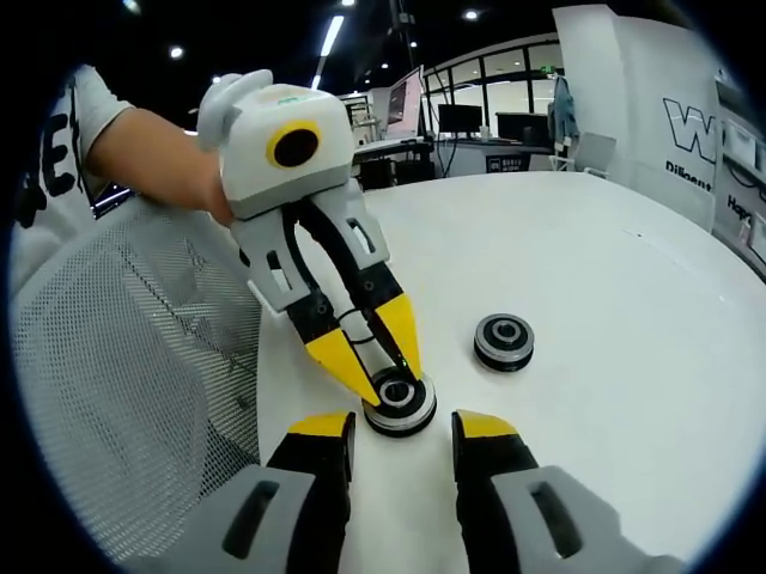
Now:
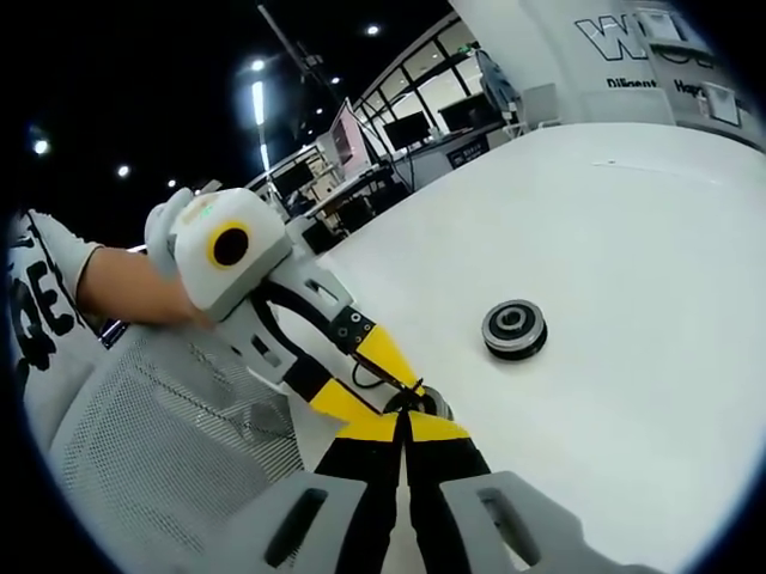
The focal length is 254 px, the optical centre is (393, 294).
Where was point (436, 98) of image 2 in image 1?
[499, 101]
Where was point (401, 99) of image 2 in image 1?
[466, 88]
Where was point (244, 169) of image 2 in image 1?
hidden
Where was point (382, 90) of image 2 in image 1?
[452, 71]
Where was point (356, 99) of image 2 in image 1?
[425, 69]
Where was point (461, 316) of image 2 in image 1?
[457, 309]
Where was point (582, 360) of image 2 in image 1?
[552, 393]
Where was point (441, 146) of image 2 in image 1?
[484, 146]
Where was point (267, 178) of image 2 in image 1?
hidden
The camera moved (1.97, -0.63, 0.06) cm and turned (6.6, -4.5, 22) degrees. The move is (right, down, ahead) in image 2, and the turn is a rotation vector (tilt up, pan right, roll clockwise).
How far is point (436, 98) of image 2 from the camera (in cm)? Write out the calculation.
Same point in image 1: (499, 101)
Lens distortion: too large to triangulate
Depth ≈ 273.6 cm
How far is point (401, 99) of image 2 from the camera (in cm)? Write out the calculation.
Same point in image 1: (466, 88)
Lens distortion: too large to triangulate
Depth ≈ 313.8 cm
